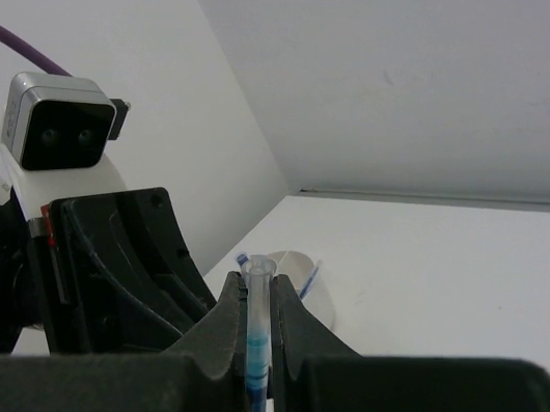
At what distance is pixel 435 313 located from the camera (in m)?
0.505

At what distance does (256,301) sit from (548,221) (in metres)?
0.579

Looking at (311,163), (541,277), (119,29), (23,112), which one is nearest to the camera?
(23,112)

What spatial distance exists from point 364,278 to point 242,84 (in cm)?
53.8

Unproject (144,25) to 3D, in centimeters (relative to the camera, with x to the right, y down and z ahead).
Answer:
(-24.9, -34.4, 78.2)

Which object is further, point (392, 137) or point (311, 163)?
point (311, 163)

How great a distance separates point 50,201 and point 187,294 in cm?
7.9

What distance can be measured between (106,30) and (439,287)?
0.702 metres

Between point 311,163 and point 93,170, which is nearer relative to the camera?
point 93,170

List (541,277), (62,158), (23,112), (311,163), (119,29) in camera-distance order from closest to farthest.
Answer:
(23,112)
(62,158)
(541,277)
(119,29)
(311,163)

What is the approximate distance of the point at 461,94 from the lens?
0.629 meters

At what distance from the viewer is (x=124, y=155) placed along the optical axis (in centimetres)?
77.4

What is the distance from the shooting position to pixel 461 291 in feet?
1.700

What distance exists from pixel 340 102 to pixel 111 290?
673mm

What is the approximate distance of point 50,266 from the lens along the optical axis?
0.616 feet

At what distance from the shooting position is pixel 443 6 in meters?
0.573

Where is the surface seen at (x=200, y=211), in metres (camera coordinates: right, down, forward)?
(-0.162, 0.012, 0.891)

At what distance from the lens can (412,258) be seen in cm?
60.5

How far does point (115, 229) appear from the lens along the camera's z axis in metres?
0.189

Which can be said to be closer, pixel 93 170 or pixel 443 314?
pixel 93 170

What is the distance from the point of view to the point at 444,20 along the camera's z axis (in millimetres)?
582

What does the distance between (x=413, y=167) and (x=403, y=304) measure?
0.319 m

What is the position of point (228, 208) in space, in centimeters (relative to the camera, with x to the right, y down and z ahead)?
(-10.6, 0.5, 93.8)
